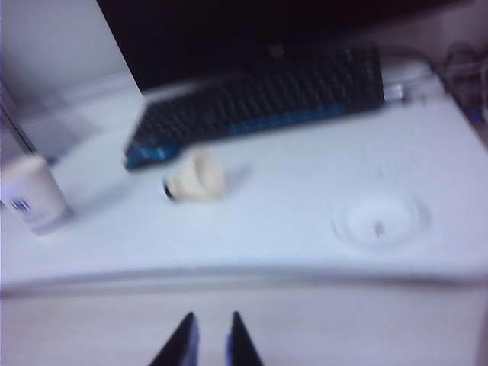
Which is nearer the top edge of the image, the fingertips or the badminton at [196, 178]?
The badminton at [196, 178].
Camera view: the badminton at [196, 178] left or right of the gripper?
Left.
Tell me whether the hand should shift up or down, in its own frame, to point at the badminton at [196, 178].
Down.
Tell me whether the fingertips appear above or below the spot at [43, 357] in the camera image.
Above.
